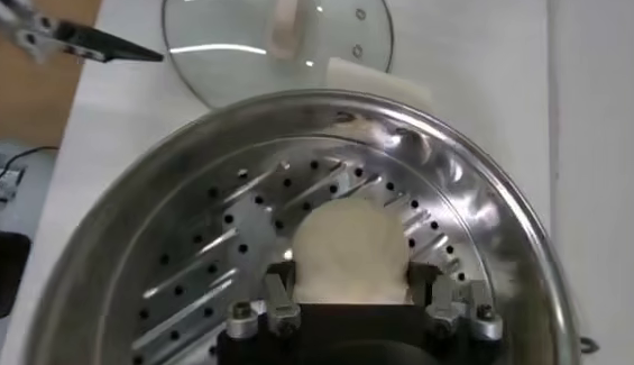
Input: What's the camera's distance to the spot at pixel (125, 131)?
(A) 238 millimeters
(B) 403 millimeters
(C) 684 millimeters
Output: B
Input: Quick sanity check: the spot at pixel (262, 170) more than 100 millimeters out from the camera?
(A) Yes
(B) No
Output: A
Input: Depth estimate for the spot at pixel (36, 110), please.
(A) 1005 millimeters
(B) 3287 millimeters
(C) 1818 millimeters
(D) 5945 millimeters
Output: A
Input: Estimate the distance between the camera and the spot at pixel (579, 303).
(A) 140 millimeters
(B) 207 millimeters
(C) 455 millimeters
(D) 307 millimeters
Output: C
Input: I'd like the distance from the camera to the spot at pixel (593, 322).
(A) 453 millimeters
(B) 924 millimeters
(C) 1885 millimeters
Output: A
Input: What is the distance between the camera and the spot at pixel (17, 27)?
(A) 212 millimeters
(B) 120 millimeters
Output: A
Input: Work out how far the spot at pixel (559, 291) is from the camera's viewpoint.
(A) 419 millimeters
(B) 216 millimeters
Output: B
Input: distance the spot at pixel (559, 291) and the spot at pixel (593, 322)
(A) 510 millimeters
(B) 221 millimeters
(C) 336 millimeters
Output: C
